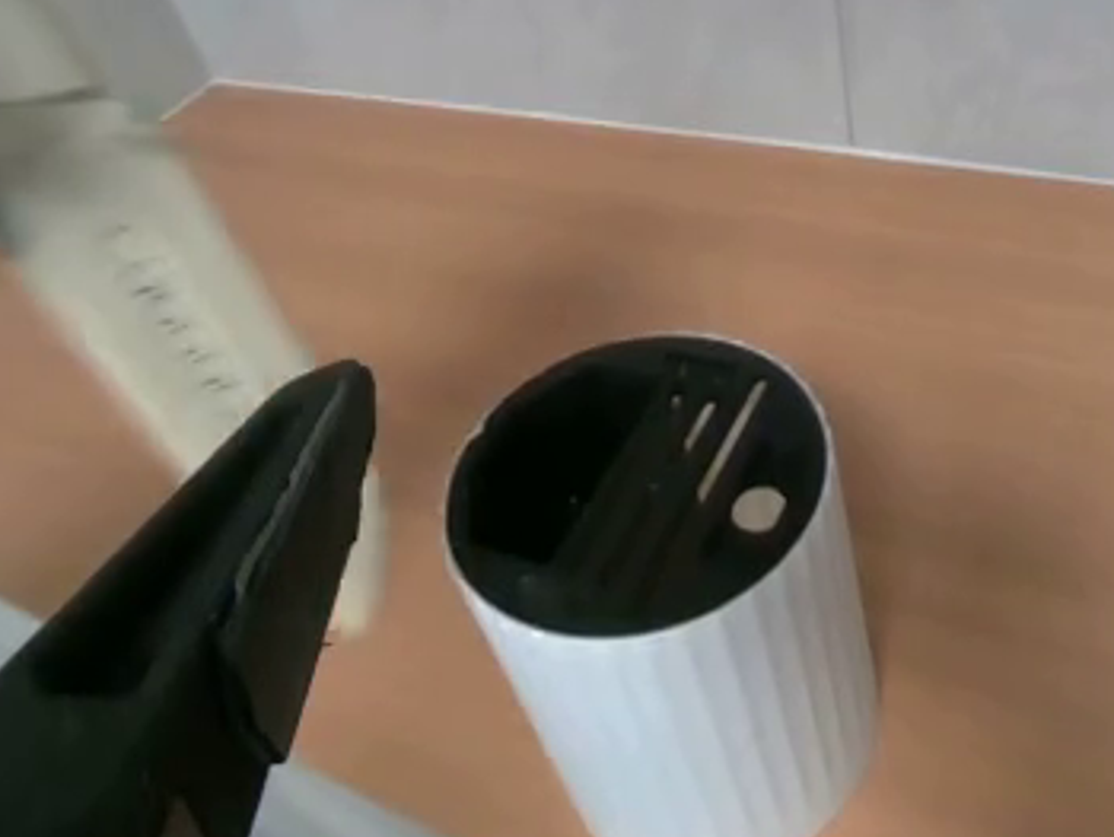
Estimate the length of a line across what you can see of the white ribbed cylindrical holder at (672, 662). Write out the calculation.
Real size ≈ 13.4 cm
Opposite edges: (540, 733), (852, 566)
Size in pixels = √((852 - 540)² + (733 - 566)²) = 354 px
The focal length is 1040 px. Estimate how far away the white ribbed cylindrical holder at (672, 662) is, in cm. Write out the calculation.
Distance = focal length · real size / size in pixels = 1040 · 13.4 / 354 = 39.4 cm
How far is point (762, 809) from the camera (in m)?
0.423
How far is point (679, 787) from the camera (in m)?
0.397
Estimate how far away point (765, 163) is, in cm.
89.1
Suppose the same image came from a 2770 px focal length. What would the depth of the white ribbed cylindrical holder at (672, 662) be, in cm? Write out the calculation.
Distance = focal length · real size / size in pixels = 2770 · 13.4 / 354 = 104.9 cm
